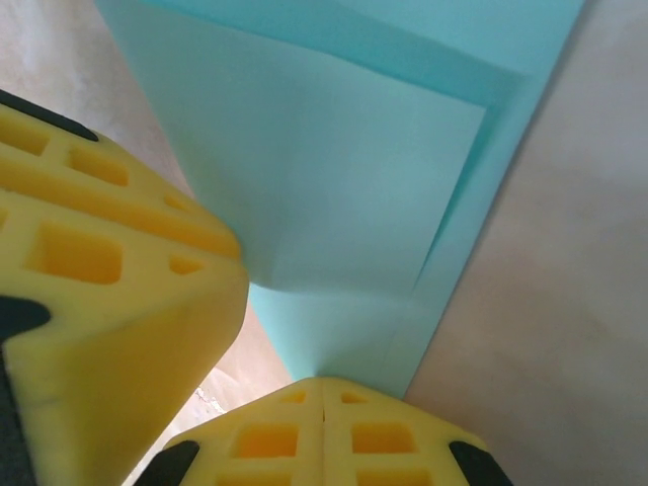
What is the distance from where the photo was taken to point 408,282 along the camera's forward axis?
73mm

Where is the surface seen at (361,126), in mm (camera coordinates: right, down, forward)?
(7, -21, 70)

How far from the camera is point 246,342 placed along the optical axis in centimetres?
10.4

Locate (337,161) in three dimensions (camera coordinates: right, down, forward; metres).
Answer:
(0.002, -0.016, 0.074)

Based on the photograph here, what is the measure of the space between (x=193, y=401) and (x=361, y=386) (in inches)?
2.63

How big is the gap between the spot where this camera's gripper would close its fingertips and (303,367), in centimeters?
0.9

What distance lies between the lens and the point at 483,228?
6.3cm

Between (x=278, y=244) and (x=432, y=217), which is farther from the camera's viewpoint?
(x=278, y=244)

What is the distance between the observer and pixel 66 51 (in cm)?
11.3

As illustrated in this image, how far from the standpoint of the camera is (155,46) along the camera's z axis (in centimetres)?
9.2

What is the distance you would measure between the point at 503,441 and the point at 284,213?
60 millimetres

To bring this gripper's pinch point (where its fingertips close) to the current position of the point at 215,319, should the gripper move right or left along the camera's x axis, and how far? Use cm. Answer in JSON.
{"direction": "left", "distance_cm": 1.9}

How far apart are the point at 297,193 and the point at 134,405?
0.048 meters

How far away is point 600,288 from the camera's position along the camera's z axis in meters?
0.056

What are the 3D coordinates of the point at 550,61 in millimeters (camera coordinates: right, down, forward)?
(30, -25, 52)

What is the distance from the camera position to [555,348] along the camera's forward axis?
6.2cm

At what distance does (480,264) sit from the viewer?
0.065 meters

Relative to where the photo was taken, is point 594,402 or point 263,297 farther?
point 263,297

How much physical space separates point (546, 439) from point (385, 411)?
27 millimetres

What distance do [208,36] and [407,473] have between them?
0.291 feet

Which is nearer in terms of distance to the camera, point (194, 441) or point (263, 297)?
point (194, 441)

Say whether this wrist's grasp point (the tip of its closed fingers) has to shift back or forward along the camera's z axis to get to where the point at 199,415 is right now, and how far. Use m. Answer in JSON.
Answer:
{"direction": "forward", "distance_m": 0.033}

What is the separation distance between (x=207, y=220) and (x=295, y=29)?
0.039 m

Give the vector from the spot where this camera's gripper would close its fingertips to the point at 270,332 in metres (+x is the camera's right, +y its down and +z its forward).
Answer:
(-0.014, -0.015, 0.004)

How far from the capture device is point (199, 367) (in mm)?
66
